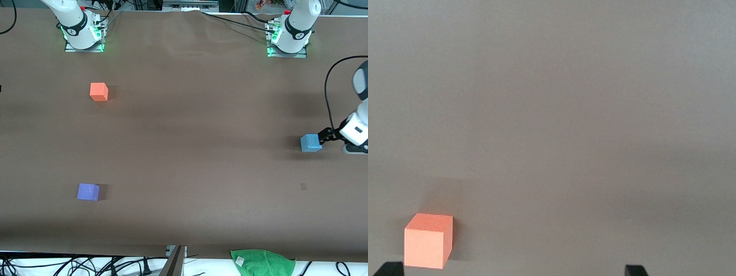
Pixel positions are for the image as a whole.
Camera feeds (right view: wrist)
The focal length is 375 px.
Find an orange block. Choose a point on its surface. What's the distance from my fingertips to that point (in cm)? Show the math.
Where the fingertips would meet: pixel (517, 271), depth: about 16.4 cm
Orange block: pixel (429, 241), depth: about 56.4 cm
Ahead = object depth - fingertip depth = 56.4 - 16.4 = 40.0 cm
Right of the fingertips: about -16.0 cm
Down from the fingertips: about 10.1 cm
Distance = sqrt(ahead^2 + right^2 + down^2) = sqrt(40.0^2 + (-16.0)^2 + 10.1^2) = 44.2 cm
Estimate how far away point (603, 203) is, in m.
0.611
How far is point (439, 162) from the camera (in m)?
0.596
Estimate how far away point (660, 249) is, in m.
0.629
